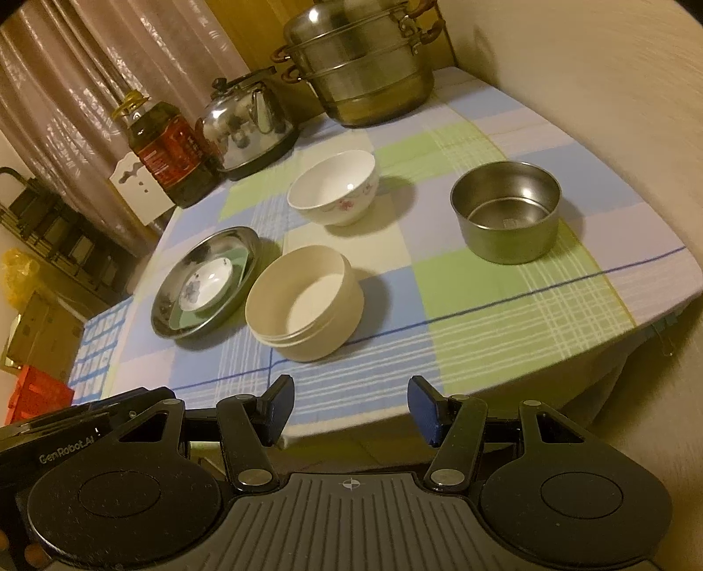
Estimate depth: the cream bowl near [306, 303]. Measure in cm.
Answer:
36.4 cm.
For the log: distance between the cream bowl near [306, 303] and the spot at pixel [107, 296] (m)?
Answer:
2.228 m.
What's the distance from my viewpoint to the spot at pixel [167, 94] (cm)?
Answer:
130.1 cm.
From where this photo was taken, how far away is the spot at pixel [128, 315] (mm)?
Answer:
567 mm.
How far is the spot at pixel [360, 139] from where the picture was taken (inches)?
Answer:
22.7 in.
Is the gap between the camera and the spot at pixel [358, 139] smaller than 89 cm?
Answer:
Yes.
